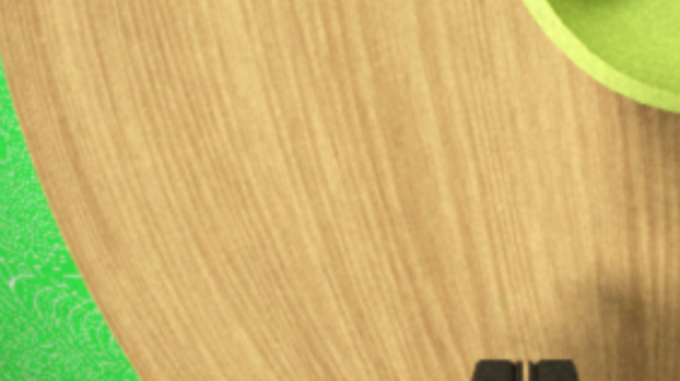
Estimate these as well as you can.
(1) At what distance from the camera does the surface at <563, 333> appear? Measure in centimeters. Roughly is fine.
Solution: 21cm
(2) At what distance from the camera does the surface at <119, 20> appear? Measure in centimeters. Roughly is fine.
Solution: 21cm
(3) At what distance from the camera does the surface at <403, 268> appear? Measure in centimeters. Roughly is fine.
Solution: 22cm
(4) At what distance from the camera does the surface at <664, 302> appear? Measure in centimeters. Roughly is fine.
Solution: 19cm
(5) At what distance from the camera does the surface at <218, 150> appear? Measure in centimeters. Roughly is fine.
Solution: 22cm
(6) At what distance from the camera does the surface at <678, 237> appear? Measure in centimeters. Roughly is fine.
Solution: 17cm
